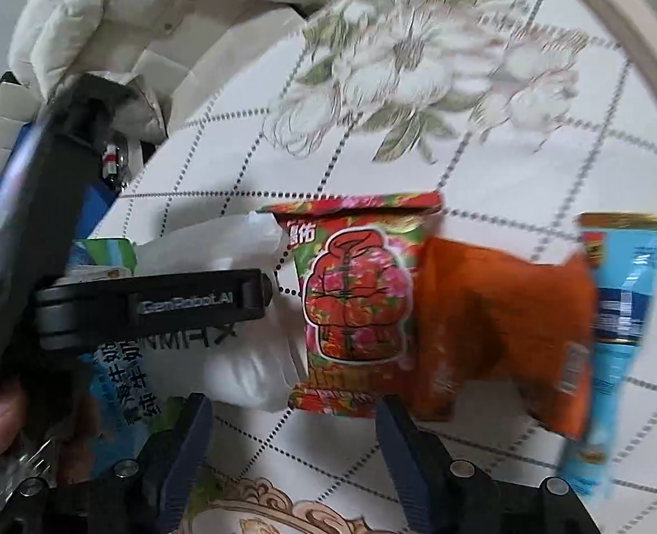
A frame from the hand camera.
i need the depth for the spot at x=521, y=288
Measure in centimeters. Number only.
10
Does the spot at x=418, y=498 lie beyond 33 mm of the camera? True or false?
true
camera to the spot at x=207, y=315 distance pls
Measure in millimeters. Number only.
100
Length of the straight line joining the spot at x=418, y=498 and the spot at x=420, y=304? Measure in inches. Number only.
3
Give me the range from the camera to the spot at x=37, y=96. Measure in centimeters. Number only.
46
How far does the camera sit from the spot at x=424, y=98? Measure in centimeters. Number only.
15
